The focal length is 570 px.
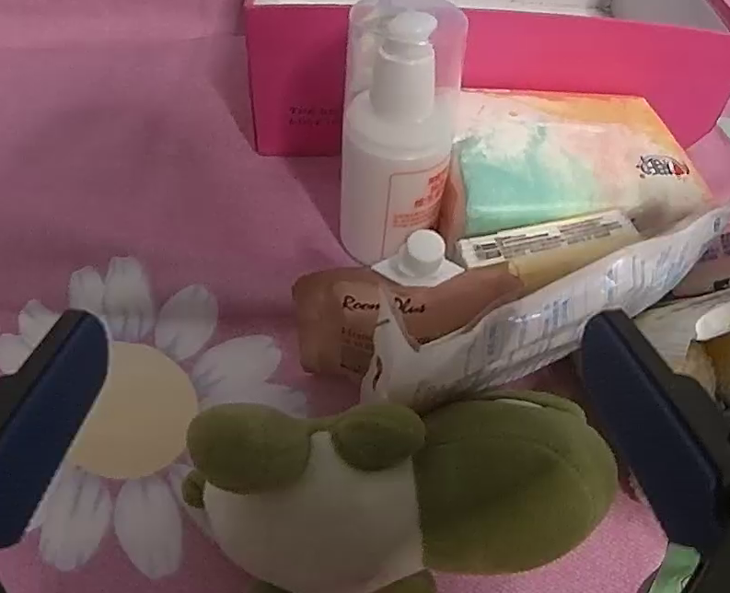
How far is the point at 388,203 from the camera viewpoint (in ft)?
0.736

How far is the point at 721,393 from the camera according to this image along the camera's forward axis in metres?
0.189

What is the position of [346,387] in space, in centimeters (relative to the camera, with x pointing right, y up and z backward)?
(-0.7, -3.6, -22.2)

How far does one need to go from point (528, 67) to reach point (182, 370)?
0.210 meters

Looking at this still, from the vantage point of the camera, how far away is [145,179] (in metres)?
0.278

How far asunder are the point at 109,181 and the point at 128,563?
0.194 m

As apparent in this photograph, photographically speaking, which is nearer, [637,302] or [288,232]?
[637,302]

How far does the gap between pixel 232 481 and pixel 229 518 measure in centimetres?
2.3

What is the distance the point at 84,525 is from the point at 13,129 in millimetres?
249

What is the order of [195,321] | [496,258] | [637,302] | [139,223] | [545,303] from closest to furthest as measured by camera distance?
[545,303] < [637,302] < [496,258] < [195,321] < [139,223]

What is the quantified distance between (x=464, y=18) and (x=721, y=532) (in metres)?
0.183

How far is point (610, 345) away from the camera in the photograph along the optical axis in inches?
3.87

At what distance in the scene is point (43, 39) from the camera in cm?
36.3

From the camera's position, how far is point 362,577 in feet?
0.476

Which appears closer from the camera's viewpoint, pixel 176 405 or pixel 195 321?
pixel 176 405

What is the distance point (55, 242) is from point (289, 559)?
190mm

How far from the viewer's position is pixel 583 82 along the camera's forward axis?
0.261 meters

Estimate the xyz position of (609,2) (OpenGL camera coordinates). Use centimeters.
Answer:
(21.0, 23.3, -39.4)

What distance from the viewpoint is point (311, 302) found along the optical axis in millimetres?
182

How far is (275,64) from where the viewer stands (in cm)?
24.5

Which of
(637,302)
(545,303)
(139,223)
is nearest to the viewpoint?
(545,303)

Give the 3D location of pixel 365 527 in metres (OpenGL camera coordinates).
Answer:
(0.001, -0.063, -0.143)
